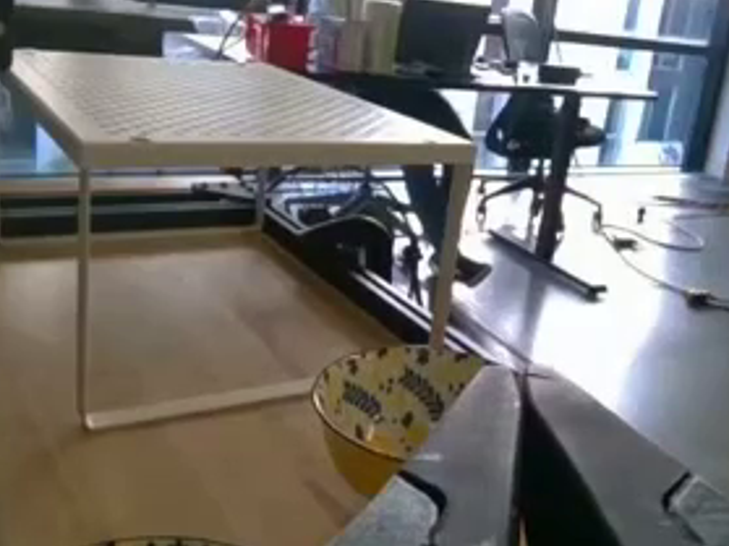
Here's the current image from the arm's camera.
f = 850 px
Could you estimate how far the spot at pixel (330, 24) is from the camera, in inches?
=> 98.0 inches
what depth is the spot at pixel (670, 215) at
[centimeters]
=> 430.2 centimeters
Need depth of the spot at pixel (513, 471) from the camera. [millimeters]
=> 75 millimeters
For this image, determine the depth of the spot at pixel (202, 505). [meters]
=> 0.409 meters
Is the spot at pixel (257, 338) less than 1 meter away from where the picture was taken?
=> Yes
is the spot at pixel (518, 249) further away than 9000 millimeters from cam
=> No
